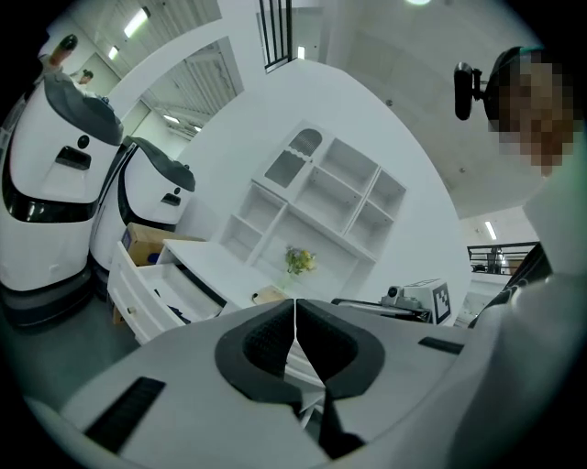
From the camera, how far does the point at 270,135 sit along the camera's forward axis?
1.063 metres

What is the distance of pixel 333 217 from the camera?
1.035 m

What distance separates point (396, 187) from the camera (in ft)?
2.926

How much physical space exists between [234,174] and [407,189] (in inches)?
53.95

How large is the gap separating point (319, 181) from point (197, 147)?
1.256 m

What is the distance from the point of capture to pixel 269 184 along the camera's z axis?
2.718ft

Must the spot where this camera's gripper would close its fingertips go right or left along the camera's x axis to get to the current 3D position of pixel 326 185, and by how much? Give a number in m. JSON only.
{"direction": "right", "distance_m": 0.239}

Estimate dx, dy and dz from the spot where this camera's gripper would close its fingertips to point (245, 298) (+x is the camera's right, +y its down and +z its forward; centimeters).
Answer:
(-20.1, 20.5, 40.0)

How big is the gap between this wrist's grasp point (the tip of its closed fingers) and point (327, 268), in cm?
92.3

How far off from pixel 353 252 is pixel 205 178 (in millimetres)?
1339

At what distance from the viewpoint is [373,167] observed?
0.903 meters

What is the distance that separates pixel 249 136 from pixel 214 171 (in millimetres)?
457

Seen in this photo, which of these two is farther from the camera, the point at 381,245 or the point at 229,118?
the point at 229,118

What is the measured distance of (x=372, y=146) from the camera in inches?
41.11

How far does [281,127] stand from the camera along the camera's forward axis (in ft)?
3.497

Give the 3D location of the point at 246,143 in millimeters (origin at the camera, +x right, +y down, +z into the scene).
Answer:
(-418, -806, 1066)

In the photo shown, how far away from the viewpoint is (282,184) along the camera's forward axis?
831mm

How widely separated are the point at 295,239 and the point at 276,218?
0.830ft

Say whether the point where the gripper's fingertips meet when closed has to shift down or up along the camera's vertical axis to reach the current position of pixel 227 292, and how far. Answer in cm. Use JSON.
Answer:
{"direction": "down", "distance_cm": 16.5}

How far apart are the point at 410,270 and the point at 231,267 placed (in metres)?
1.391

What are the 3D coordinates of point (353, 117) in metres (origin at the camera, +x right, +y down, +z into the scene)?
(0.594, -1.154, 1.068)

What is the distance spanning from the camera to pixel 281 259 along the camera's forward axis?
0.985 metres

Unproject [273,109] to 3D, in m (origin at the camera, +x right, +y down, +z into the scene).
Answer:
(-0.195, -1.237, 1.091)
